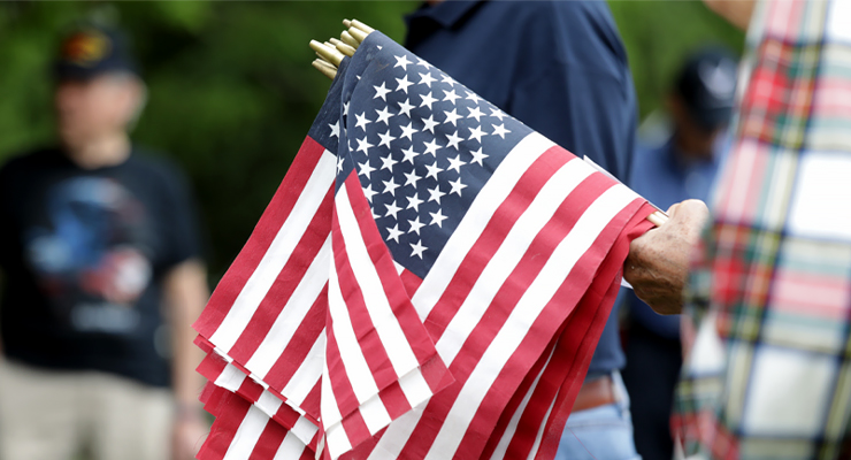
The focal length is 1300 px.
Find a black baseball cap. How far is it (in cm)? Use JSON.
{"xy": [93, 53], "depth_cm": 286.9}
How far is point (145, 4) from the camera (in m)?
3.650
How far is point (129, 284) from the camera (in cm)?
270.3
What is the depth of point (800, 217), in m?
1.195
